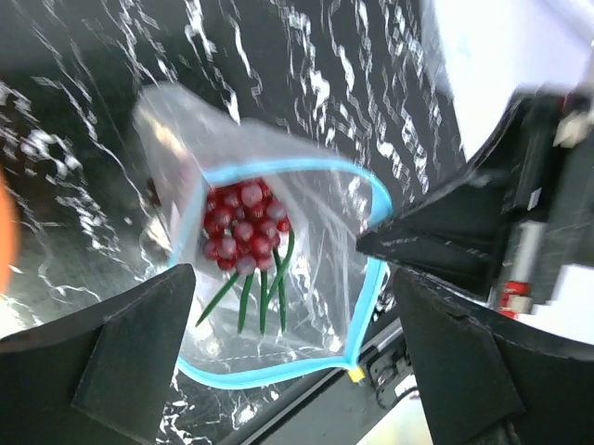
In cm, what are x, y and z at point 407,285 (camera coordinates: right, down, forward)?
(4.0, 2.2, 13.2)

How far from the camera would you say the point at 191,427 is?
419 mm

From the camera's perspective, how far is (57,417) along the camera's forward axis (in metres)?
0.066

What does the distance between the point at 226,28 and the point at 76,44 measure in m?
0.153

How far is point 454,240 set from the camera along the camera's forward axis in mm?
195

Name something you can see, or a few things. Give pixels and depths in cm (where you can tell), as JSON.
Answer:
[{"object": "zipper", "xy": [278, 167]}, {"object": "grapes", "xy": [243, 230], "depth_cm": 34.1}]

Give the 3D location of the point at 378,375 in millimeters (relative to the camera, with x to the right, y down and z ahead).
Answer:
(123, 230, 556)

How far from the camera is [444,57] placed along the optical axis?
1.917ft

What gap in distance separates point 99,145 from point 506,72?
612 millimetres

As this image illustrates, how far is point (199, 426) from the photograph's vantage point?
42.3cm

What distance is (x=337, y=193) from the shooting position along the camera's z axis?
0.496 meters

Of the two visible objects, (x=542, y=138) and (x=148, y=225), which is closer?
(x=542, y=138)

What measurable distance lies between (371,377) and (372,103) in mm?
409

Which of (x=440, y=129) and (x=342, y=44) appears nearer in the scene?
(x=342, y=44)

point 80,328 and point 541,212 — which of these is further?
point 541,212

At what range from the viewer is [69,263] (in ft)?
1.122

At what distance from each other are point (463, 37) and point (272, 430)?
26.87 inches

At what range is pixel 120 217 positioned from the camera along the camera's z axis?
0.362 meters
